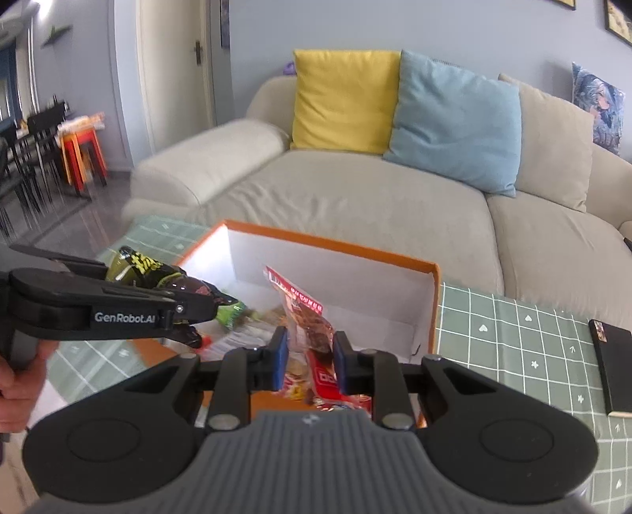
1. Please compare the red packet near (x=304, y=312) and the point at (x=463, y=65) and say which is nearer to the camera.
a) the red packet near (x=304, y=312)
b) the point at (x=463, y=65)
a) the red packet near (x=304, y=312)
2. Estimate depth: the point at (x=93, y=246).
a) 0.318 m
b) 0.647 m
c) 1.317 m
c) 1.317 m
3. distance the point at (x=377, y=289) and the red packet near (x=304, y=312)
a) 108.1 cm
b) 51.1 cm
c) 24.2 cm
c) 24.2 cm
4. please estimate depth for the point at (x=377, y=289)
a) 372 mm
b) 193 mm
a) 372 mm
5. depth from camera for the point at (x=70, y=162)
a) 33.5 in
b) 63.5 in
b) 63.5 in
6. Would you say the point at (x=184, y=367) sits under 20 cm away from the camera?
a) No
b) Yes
b) Yes
